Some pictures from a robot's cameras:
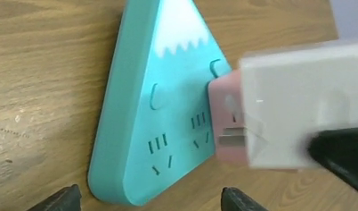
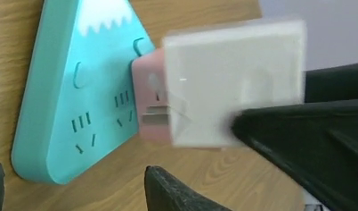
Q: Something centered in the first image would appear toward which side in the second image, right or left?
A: Left
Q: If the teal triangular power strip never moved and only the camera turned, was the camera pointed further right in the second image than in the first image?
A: Yes
